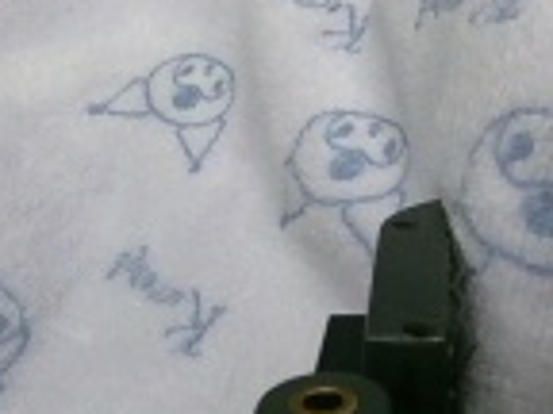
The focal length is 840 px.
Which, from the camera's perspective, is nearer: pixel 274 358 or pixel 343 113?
pixel 274 358

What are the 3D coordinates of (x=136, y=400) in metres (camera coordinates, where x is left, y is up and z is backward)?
(0.018, -0.026, -0.119)

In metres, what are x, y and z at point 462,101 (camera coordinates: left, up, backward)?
(-0.021, 0.012, -0.091)

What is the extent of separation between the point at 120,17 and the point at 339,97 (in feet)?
0.195

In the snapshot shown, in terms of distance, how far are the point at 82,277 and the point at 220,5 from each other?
0.212 ft

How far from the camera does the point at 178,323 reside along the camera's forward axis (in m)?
0.127

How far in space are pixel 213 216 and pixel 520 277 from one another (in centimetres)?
6.7

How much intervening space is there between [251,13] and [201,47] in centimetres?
1.2

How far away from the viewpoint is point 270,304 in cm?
12.3

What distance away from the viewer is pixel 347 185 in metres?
0.125

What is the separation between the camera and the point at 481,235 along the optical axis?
86 mm

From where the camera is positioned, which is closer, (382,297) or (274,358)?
(382,297)

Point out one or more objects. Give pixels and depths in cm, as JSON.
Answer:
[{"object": "towel", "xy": [21, 316], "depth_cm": 13.2}]

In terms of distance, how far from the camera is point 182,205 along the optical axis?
0.471 feet

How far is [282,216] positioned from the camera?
0.435 feet

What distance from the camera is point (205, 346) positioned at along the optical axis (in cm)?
12.2

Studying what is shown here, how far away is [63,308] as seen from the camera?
0.438 feet

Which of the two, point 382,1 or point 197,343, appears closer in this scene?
point 197,343
